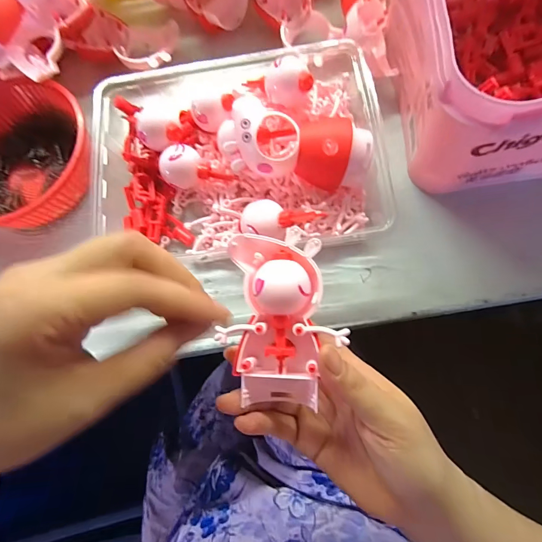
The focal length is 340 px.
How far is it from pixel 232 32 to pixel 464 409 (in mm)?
817

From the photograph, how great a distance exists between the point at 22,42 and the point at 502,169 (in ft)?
1.35

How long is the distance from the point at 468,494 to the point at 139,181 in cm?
32.1

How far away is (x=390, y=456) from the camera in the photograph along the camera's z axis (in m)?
0.19

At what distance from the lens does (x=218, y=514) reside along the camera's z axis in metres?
0.36

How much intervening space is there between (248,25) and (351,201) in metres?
0.22

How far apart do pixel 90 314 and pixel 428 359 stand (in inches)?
33.35

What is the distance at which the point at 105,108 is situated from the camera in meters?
0.29

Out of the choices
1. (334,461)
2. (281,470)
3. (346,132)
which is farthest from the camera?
(281,470)

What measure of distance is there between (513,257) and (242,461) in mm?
346

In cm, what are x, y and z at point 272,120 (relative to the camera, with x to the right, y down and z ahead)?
(0.1, -12.1, 27.6)

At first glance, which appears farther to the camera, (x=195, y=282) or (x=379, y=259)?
(x=379, y=259)

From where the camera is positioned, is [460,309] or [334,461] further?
[460,309]

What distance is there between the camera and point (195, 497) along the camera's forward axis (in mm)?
402

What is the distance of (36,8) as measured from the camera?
292 millimetres

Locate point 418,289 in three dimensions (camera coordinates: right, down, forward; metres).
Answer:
(0.113, 0.014, 0.264)

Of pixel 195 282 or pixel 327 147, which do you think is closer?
pixel 195 282

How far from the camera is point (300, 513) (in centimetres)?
32.1

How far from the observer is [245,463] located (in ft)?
1.30

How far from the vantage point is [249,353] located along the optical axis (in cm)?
21.1

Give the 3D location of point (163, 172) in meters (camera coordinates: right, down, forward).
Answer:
(-0.086, -0.078, 0.274)

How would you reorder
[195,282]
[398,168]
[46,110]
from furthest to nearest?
[46,110], [398,168], [195,282]

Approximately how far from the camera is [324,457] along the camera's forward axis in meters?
0.22
